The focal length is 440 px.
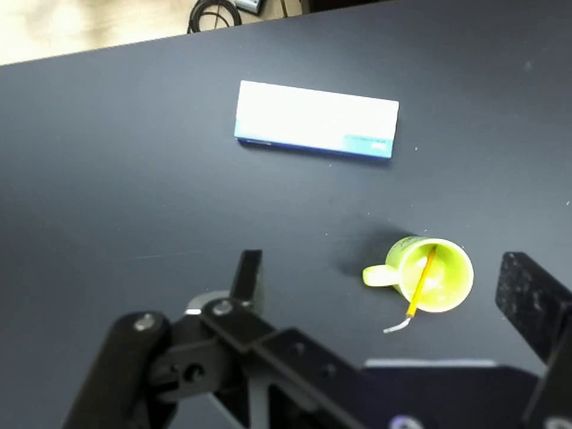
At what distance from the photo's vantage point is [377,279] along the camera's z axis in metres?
0.524

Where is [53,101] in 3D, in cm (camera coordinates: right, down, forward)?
(-32.4, -15.7, 62.2)

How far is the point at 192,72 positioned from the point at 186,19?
1072 mm

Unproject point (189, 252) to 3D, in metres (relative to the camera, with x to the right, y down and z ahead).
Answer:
(-0.134, 0.053, 0.613)

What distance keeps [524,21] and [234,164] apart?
1.467 ft

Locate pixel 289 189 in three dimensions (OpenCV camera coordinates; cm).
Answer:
(0.6, -3.4, 60.6)

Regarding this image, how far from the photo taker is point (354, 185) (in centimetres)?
60.2

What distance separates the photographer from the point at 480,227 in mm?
597

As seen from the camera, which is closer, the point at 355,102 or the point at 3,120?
the point at 355,102

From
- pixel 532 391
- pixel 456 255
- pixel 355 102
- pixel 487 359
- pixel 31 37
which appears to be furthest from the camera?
pixel 31 37

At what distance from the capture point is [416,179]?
59.9 cm

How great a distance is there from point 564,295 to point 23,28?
189.1 centimetres

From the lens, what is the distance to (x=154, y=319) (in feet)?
0.363

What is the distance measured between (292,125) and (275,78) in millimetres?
89

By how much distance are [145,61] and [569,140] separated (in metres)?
0.598

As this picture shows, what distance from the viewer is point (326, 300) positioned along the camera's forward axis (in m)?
0.604

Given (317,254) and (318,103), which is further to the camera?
(317,254)

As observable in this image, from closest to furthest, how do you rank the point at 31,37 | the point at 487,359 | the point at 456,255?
the point at 456,255 → the point at 487,359 → the point at 31,37

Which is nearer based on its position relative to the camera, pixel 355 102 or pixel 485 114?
pixel 355 102

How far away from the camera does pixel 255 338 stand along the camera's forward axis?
0.098 metres

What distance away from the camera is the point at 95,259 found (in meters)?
0.620

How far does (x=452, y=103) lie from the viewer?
1.963ft

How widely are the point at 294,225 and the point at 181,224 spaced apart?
15.7 cm
